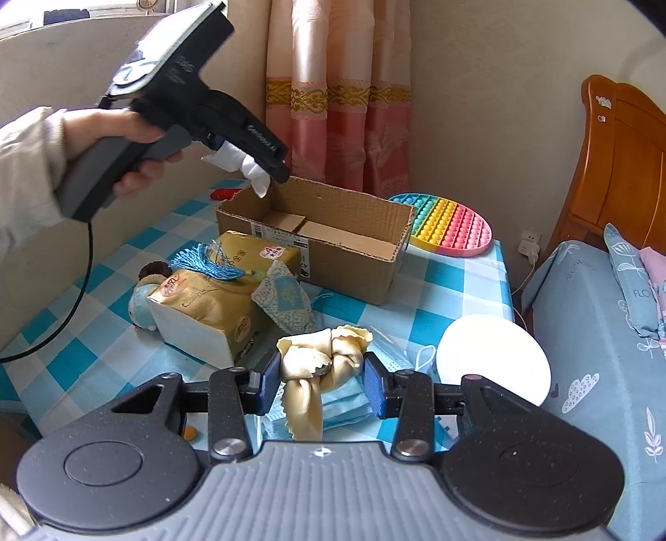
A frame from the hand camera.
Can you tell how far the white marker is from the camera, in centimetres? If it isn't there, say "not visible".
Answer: not visible
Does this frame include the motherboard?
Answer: No.
Depth reading at the blue tassel, in centimetres? If it isn't there, say "not visible".
Answer: 28.2
Not the pixel distance, the real one: how far is point (164, 133) from point (126, 183), in centimetres?
Answer: 4.2
